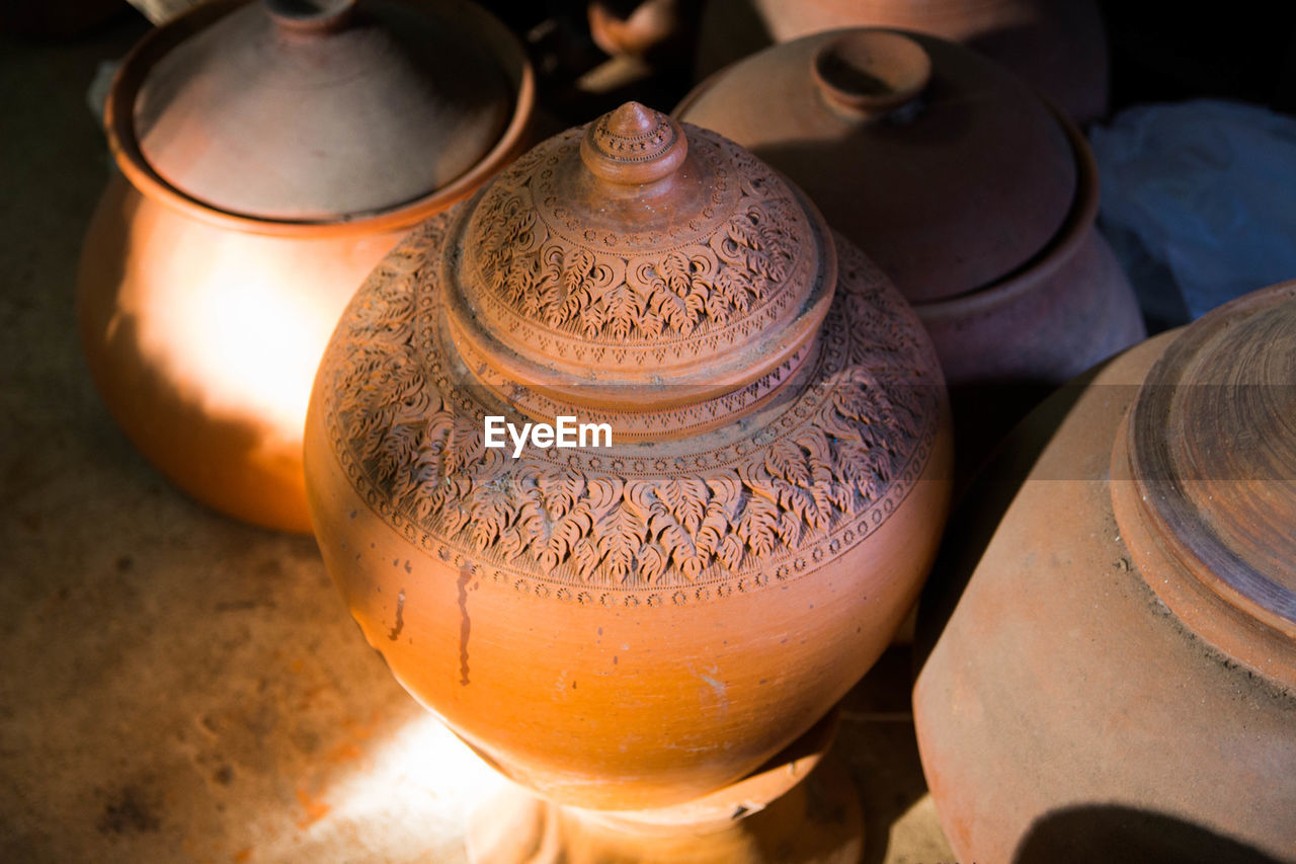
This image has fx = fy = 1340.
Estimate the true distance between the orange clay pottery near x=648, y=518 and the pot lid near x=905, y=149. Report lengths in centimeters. 38.3 centimetres
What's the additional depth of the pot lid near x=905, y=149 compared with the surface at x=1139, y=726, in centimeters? 22.5 centimetres
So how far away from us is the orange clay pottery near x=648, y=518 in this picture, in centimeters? 67.3 centimetres
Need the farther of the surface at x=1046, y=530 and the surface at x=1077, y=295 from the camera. The surface at x=1077, y=295
